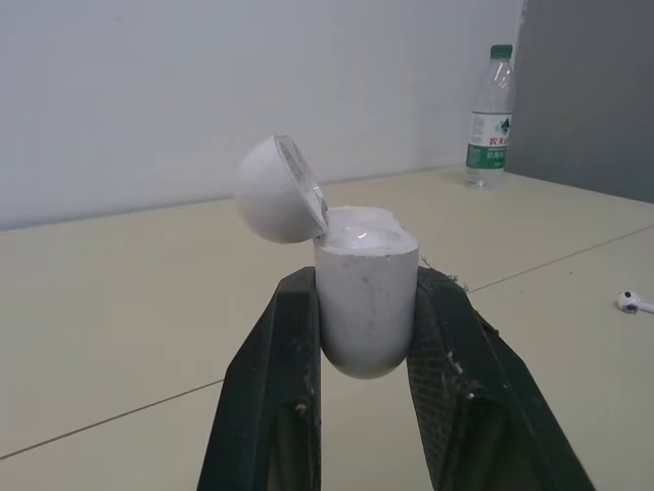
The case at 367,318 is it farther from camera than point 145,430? No.
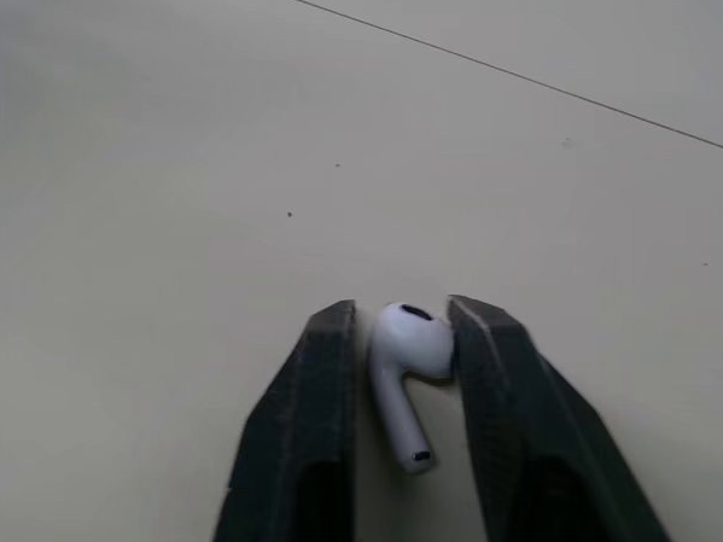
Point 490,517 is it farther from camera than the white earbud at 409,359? No.
